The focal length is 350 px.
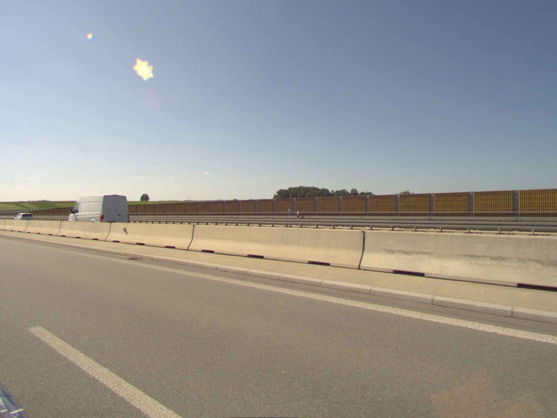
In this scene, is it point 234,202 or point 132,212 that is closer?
point 132,212

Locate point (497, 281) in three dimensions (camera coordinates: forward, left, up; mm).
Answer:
(5818, -3566, -1147)

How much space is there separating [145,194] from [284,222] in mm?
10004

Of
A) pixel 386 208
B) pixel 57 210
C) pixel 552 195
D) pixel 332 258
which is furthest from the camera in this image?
pixel 57 210

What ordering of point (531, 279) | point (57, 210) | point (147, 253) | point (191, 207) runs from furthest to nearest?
1. point (57, 210)
2. point (191, 207)
3. point (147, 253)
4. point (531, 279)

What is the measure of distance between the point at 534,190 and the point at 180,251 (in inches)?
675

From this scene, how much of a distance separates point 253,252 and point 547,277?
20.0 feet

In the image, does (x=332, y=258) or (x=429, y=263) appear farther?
(x=332, y=258)

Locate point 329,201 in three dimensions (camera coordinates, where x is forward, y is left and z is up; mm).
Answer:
(24868, -3599, 507)

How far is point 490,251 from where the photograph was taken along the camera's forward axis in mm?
6085

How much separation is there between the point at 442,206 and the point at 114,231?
17382 mm

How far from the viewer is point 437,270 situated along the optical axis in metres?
6.46

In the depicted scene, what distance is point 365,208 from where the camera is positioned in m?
23.2

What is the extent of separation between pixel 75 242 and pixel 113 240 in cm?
272

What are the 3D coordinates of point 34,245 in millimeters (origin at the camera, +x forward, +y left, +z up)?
(15931, 11542, -1685)

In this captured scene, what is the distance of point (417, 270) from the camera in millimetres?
6652

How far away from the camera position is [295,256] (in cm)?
843

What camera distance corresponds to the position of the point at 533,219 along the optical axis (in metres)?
16.7

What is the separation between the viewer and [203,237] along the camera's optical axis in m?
10.9

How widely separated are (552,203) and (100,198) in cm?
2508

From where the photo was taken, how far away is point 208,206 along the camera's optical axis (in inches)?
1309

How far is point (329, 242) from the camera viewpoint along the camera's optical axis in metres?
8.05

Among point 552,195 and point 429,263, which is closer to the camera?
point 429,263
